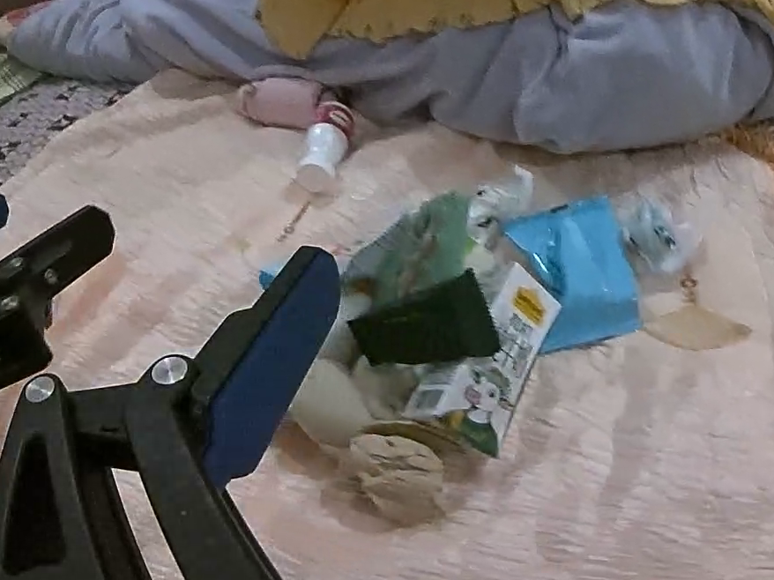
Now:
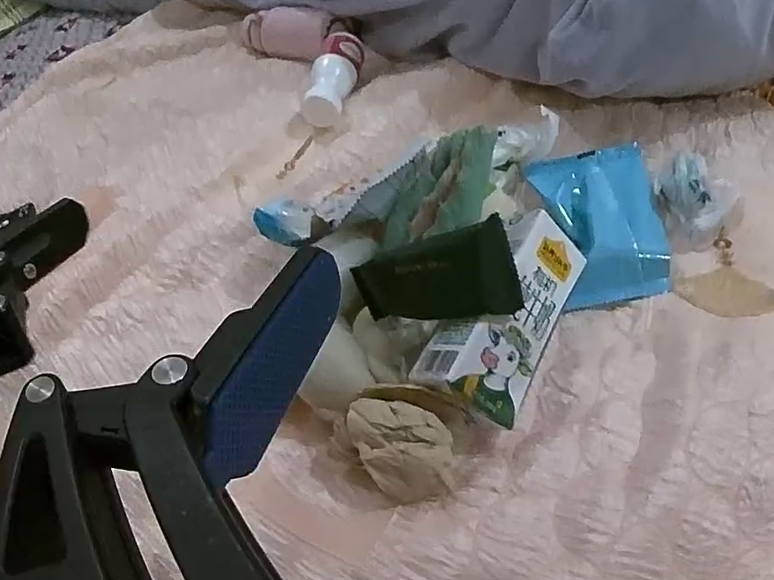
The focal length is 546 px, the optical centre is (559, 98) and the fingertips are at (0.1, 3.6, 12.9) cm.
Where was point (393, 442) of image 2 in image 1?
[390, 470]
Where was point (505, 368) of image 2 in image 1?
[487, 403]
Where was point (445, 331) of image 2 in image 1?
[432, 373]
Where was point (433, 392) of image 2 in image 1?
[423, 426]
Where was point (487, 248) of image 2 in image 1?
[464, 298]
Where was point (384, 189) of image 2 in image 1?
[375, 250]
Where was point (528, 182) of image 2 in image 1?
[507, 236]
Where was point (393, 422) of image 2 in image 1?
[389, 453]
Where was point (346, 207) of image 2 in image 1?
[342, 267]
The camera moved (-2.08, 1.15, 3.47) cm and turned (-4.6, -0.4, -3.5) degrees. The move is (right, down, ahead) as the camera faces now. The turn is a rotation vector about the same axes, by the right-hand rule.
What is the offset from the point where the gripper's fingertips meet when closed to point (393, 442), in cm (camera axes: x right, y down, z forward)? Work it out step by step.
Match in image 1: (390, 470)
Lens distortion: too large to triangulate
Depth ≈ 20.2 cm
Right of the camera ≈ -7.5 cm
Down from the camera ≈ 15.5 cm
Offset = (right, down, depth) − fingertips = (-7.5, 15.5, 20.2) − (0.1, 3.6, 12.9) = (-7.6, 11.9, 7.3) cm
Would closing now pinch that exact spot? no
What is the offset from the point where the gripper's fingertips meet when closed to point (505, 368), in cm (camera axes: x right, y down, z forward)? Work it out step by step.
Match in image 1: (487, 403)
Lens distortion: too large to triangulate
Depth ≈ 24.2 cm
Right of the camera ≈ -2.6 cm
Down from the camera ≈ 13.1 cm
Offset = (right, down, depth) − fingertips = (-2.6, 13.1, 24.2) − (0.1, 3.6, 12.9) = (-2.7, 9.5, 11.3) cm
Would closing now pinch that exact spot? no
